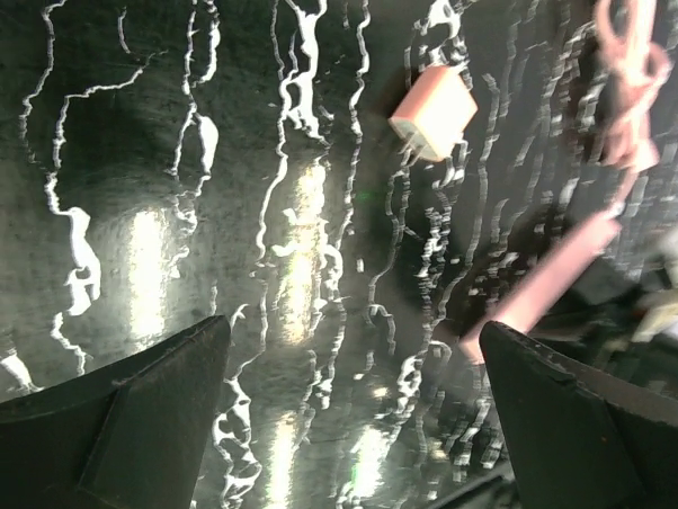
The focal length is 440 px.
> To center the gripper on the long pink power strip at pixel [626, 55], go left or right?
right
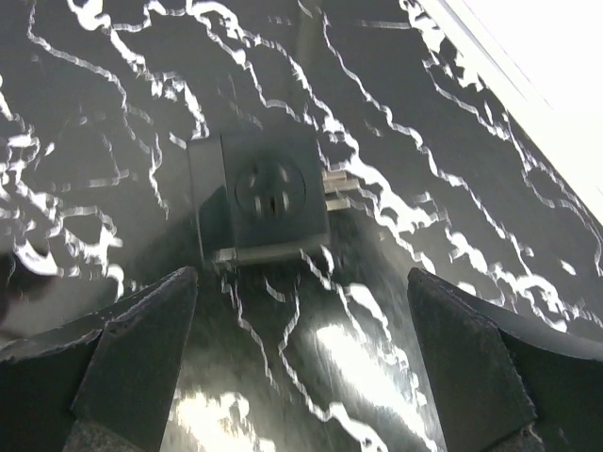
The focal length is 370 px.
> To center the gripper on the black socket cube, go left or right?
left
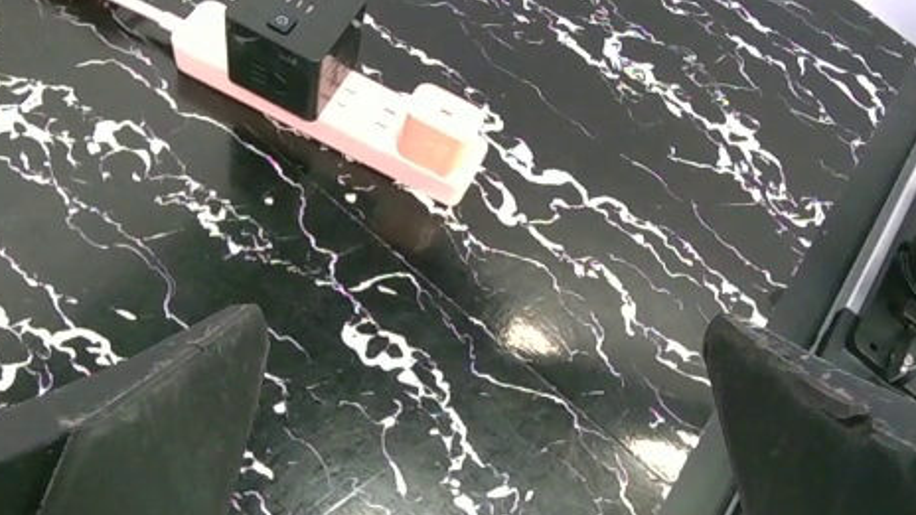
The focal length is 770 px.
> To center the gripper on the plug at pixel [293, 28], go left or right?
left
